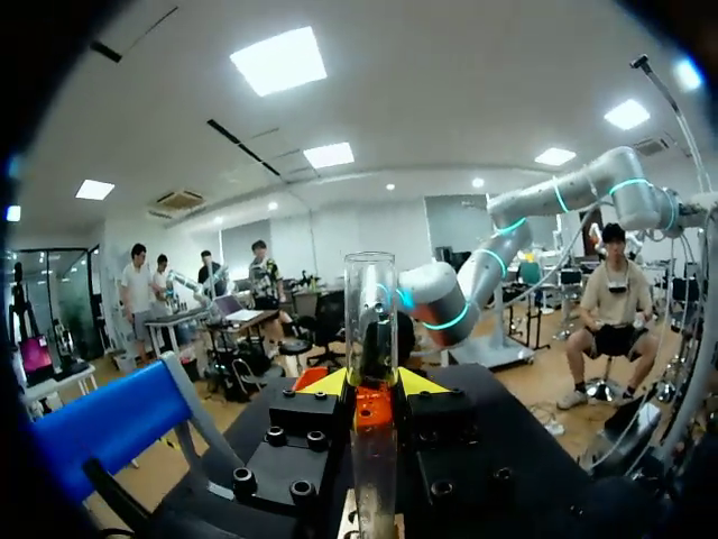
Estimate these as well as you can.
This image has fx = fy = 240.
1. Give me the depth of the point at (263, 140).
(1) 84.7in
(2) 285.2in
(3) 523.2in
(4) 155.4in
(1) 84.7in
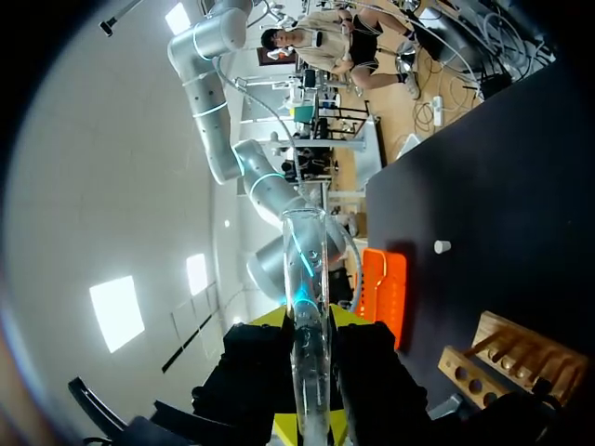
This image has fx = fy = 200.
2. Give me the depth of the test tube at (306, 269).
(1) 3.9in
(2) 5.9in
(1) 3.9in
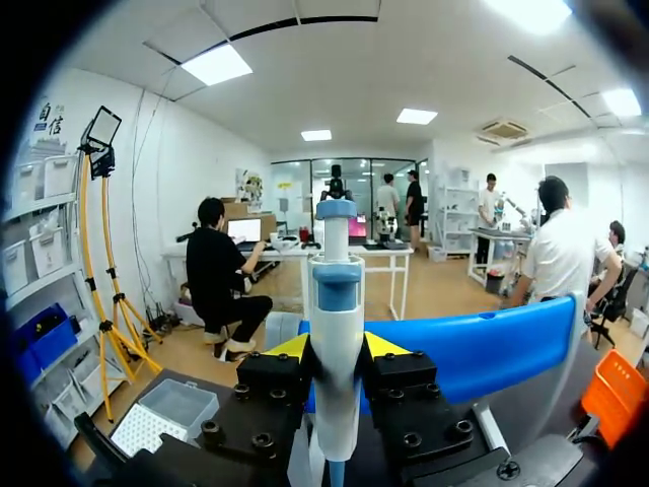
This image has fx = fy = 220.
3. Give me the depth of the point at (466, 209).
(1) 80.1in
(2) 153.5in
(2) 153.5in
